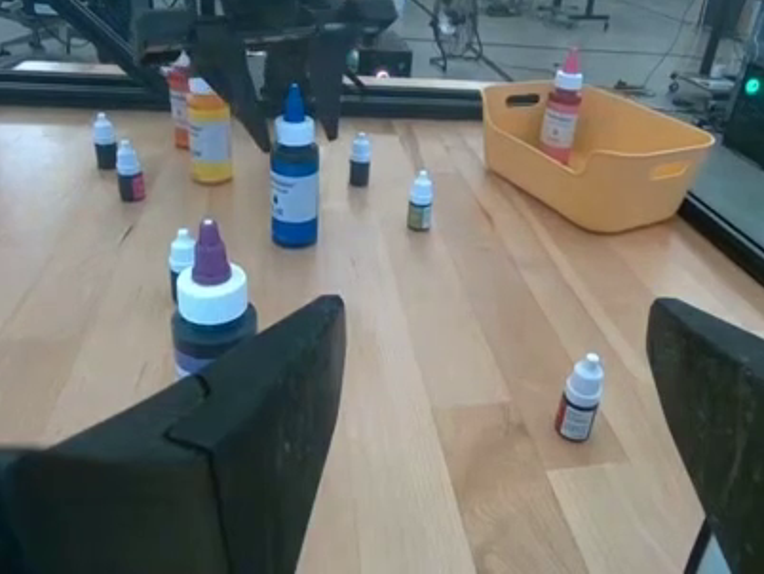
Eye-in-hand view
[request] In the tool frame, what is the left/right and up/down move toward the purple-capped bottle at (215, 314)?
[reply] 9.7 cm left and 6.1 cm down
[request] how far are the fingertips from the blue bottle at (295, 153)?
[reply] around 33.6 cm
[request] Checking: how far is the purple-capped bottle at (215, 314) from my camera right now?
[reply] around 24.1 cm
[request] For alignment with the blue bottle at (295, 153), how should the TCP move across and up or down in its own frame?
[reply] 10.7 cm left and 4.4 cm down
